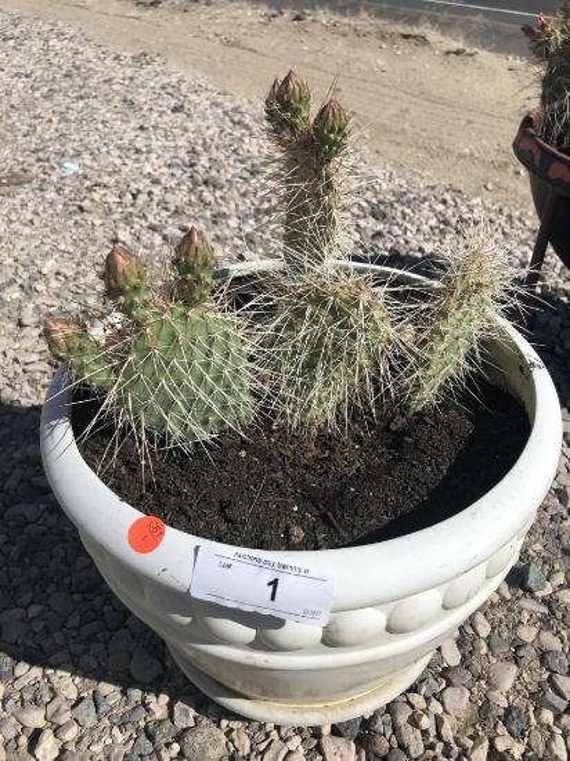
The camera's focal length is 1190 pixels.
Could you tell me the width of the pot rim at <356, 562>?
0.339 m
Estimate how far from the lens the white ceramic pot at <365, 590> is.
0.801 m
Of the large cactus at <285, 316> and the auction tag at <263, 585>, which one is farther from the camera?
The large cactus
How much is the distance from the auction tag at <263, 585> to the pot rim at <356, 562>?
0.065 m
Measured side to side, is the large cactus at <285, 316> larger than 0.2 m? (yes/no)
Yes
